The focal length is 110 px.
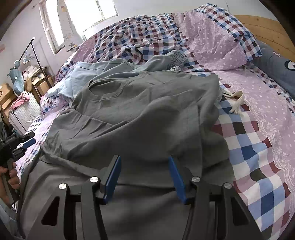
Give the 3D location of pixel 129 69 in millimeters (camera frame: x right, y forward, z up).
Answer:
(-67, 411, 234)

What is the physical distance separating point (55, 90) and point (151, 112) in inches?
27.75

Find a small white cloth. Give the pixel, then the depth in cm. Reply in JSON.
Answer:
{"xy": [240, 99], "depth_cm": 16.6}

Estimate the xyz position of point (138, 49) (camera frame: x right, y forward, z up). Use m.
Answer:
(-0.033, 0.430, 0.361)

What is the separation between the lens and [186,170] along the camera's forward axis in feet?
0.277

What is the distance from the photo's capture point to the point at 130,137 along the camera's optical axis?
0.133 m

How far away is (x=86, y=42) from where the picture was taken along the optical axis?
0.552 m

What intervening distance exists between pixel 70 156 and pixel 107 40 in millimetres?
677

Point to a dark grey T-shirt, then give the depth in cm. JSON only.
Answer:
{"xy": [147, 110], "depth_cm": 14.1}

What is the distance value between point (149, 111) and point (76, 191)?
4.53 inches

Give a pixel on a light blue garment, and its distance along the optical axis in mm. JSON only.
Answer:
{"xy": [88, 72], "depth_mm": 475}

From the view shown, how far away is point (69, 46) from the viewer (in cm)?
70.5

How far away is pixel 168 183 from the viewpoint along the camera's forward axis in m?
0.110

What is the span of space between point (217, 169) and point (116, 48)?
663mm

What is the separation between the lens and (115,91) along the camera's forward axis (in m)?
0.258

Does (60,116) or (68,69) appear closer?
(60,116)

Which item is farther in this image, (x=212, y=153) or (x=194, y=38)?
(x=194, y=38)

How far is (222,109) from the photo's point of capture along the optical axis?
0.606 feet

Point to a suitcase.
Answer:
(24, 110)

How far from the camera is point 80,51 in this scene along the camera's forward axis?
1.880ft

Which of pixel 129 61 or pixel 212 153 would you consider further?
pixel 129 61
